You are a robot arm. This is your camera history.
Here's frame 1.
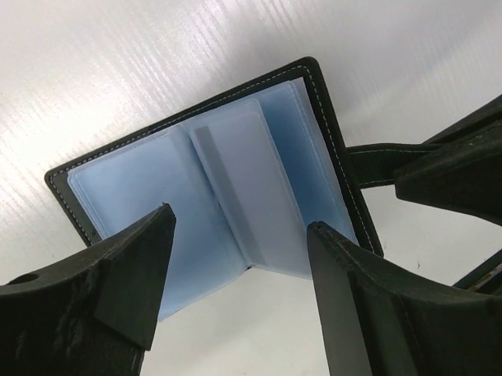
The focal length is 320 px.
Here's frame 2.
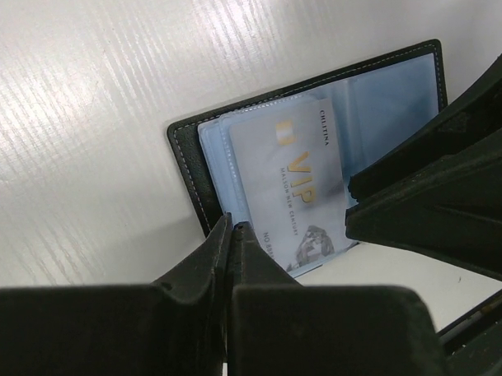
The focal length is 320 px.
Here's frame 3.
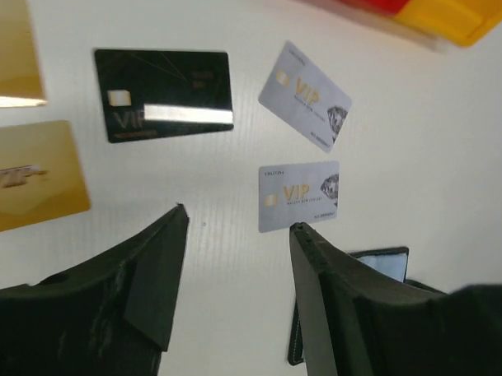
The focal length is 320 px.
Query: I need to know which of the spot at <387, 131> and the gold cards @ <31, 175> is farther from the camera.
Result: the spot at <387, 131>
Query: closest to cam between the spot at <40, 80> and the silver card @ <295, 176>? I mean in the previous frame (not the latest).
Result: the spot at <40, 80>
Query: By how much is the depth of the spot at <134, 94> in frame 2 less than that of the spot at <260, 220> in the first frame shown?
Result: 2.5 cm
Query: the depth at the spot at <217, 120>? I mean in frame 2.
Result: 15.0 cm
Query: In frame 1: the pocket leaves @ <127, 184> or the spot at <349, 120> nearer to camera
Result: the pocket leaves @ <127, 184>
